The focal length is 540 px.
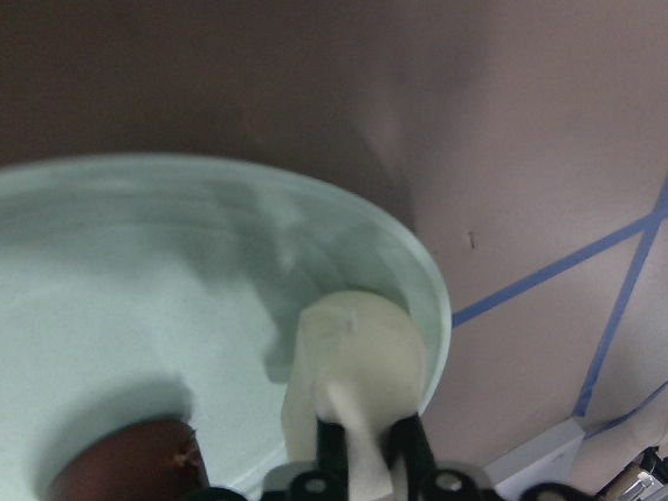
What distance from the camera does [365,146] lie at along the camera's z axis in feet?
0.46

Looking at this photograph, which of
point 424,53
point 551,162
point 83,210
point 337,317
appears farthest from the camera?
point 551,162

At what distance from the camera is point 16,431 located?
0.14 metres

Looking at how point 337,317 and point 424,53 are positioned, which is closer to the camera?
point 424,53

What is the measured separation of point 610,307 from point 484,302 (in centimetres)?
10.4

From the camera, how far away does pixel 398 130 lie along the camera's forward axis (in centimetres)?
14.3

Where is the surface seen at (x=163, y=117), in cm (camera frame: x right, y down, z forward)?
(-3.5, -2.8, 11.1)

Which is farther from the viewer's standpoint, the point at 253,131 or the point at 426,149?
the point at 426,149

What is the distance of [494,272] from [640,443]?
426 millimetres

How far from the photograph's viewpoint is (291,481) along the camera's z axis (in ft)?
0.39

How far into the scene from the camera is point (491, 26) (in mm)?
134

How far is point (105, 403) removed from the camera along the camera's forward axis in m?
0.15

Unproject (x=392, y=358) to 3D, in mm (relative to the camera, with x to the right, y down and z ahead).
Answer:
(16, 29, 148)

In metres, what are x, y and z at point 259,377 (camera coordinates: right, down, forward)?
(-0.024, 0.041, 0.177)

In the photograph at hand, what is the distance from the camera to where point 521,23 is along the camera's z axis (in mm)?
138

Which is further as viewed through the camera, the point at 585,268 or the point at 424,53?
the point at 585,268

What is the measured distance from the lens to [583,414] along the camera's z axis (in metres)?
0.39

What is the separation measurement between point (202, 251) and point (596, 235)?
0.565ft

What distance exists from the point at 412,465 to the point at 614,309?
0.699 ft

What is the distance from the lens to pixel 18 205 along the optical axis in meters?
0.10

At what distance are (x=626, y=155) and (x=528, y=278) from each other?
60 millimetres

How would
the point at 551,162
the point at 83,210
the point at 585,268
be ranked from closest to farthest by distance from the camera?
the point at 83,210, the point at 551,162, the point at 585,268
